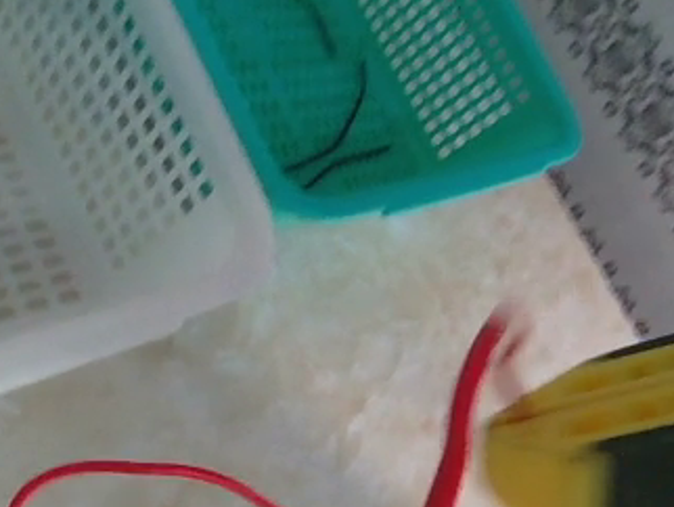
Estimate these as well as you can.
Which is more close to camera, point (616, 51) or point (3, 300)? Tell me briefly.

The nearer one is point (3, 300).

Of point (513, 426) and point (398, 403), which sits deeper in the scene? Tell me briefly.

Farther: point (398, 403)

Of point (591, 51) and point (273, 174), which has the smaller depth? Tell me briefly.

Point (273, 174) sits closer.

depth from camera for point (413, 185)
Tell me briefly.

41.5 centimetres.

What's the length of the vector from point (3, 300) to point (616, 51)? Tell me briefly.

roughly 52.6 centimetres

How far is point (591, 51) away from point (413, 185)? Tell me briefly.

Approximately 36.6 centimetres.

